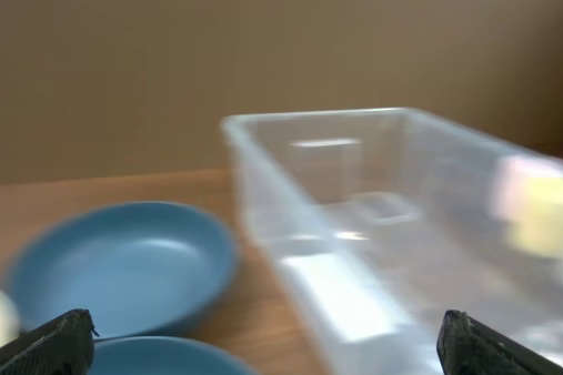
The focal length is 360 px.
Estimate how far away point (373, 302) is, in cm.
17.8
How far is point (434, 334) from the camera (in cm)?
32.4
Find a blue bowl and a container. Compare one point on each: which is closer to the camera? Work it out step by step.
Blue bowl: pixel (134, 262), depth ≈ 39.5 cm
Container: pixel (367, 182), depth ≈ 53.0 cm
Compare the depths: 39.5 < 53.0
Closer to the camera: blue bowl
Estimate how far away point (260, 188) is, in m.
0.37
